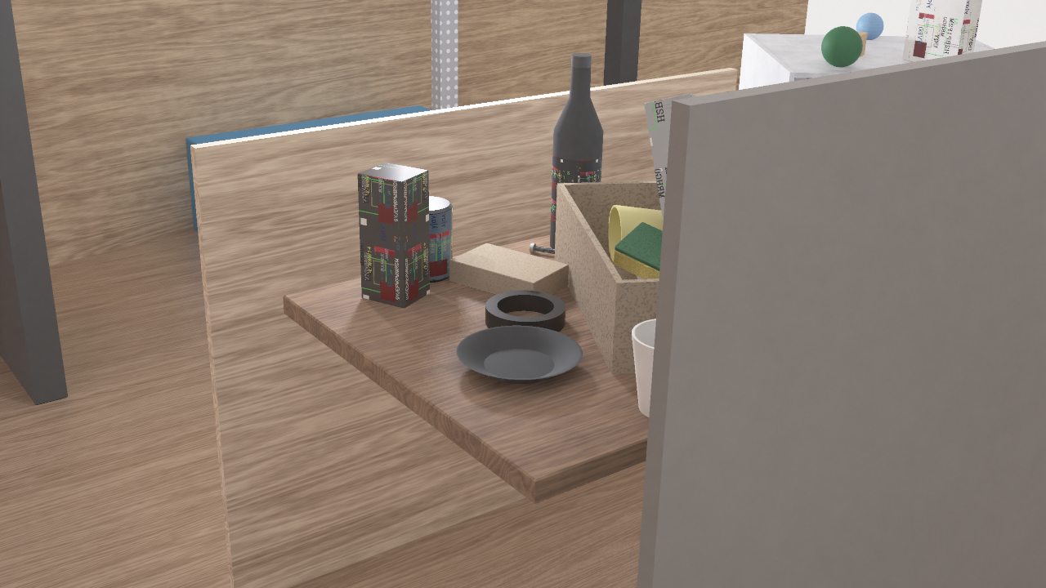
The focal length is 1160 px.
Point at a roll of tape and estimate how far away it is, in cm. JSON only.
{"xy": [525, 303], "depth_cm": 158.0}
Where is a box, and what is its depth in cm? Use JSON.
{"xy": [394, 233], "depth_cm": 154.7}
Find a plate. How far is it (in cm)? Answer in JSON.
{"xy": [519, 354], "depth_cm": 144.8}
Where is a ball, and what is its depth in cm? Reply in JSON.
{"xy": [870, 25], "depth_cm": 182.5}
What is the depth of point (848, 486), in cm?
118.4
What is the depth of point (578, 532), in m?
2.315
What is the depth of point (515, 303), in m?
1.577
